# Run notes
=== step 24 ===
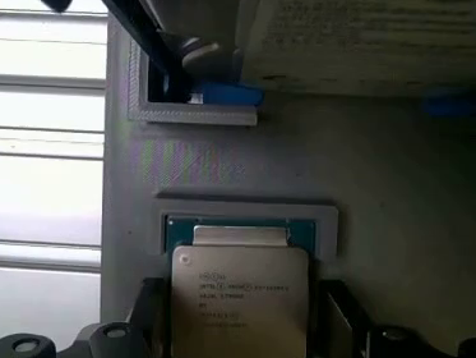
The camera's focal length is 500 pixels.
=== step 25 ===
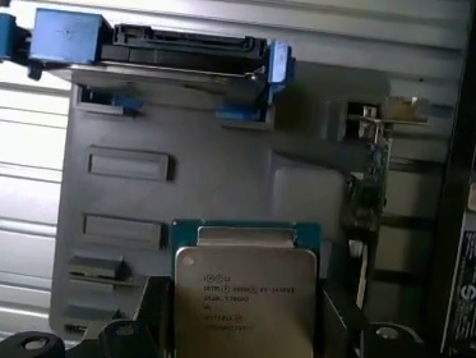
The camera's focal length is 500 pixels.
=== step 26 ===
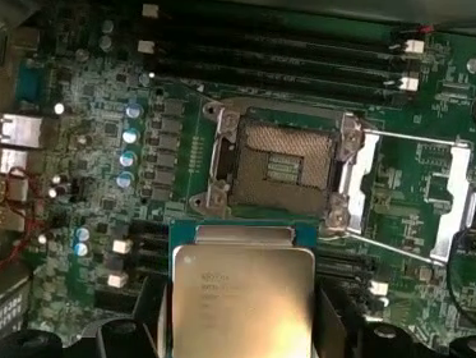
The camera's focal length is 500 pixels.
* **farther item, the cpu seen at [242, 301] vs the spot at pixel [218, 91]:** the spot at pixel [218, 91]
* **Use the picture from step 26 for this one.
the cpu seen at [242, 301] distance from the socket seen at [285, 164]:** 6.5 in
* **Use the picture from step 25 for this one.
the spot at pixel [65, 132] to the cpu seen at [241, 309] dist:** 9.7 in
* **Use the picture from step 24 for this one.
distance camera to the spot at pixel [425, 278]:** 6.6 in
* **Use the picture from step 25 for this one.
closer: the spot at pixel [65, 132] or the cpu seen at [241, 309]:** the cpu seen at [241, 309]
